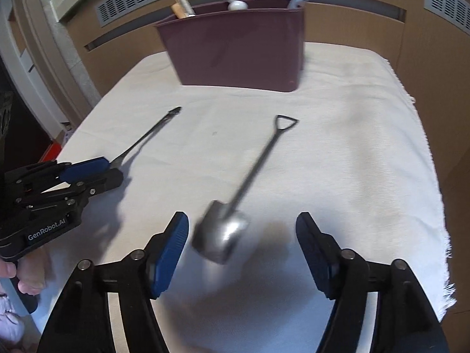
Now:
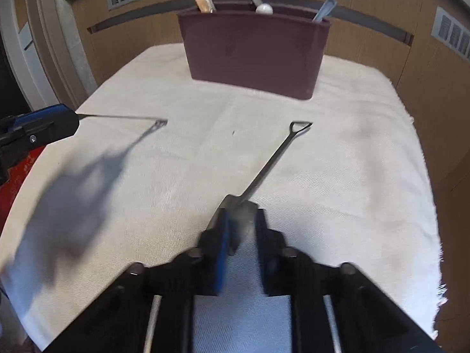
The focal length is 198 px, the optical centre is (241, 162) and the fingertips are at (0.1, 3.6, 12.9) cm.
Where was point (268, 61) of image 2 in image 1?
[247, 57]
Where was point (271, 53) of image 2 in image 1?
[249, 49]
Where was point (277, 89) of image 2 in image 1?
[261, 84]
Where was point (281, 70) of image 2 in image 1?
[261, 64]
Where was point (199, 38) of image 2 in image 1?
[180, 44]
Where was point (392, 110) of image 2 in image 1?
[387, 91]
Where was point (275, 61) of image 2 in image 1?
[254, 56]
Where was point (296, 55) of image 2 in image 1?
[274, 47]
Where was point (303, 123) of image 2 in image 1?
[289, 118]
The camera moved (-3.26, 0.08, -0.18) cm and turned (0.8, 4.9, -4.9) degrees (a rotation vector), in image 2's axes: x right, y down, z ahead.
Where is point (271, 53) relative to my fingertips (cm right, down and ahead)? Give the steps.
Same point in image 1: (249, 49)
Lens distortion: too large to triangulate
Estimated depth ≈ 19.6 cm
Right of the camera ≈ 3.4 cm
Down from the camera ≈ -12.3 cm
Offset = (right, down, depth) − fingertips = (3.4, -12.3, 19.6) − (0.1, 3.6, 12.9) = (3.3, -15.9, 6.7) cm
Between the fingers? no
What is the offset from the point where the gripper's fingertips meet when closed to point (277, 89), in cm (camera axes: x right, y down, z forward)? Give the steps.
Same point in image 1: (261, 84)
Lens distortion: small
With the camera's turn undone = (261, 84) rotated by (-0.8, -4.9, 4.9) degrees = (250, 89)
Disparity in x = 250 − 277 = -27 px
Pixels from centre = 250 − 241 = 9 px
Depth = (focal length × move right − pixels from centre × move ahead) ÷ disparity = (198 × (-3.26) − 9 × (-0.18)) ÷ (-27) = (-645.48 − (-1.62)) ÷ (-27) = -643.86 ÷ (-27) = 23.8 cm
Right of the camera ≈ 4.7 cm
Down from the camera ≈ -9.4 cm
Offset = (right, down, depth) − fingertips = (4.7, -9.4, 23.8) − (0.1, 3.6, 12.9) = (4.6, -13.0, 10.9) cm
Between the fingers? no
